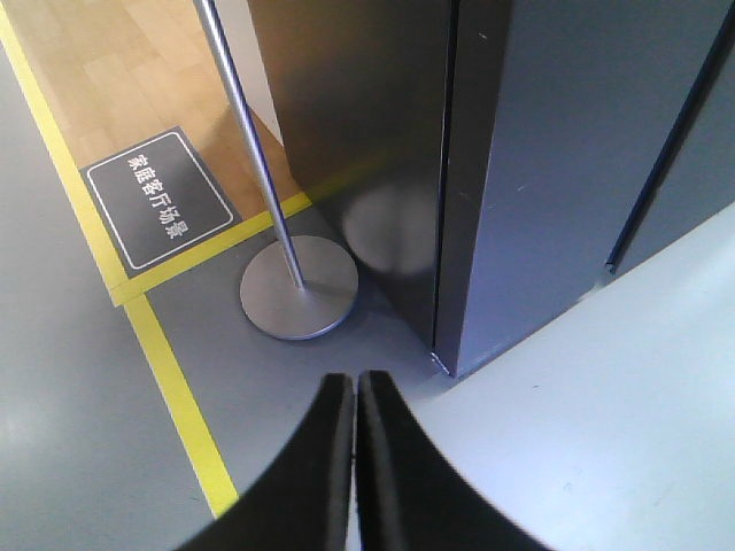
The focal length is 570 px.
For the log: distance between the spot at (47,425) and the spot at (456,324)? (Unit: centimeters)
85.8
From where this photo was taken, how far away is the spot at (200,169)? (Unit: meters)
1.527
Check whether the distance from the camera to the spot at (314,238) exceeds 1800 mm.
No.
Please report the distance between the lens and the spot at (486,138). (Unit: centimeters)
58.6
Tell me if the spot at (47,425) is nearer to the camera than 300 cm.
Yes.
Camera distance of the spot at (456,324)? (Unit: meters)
0.918
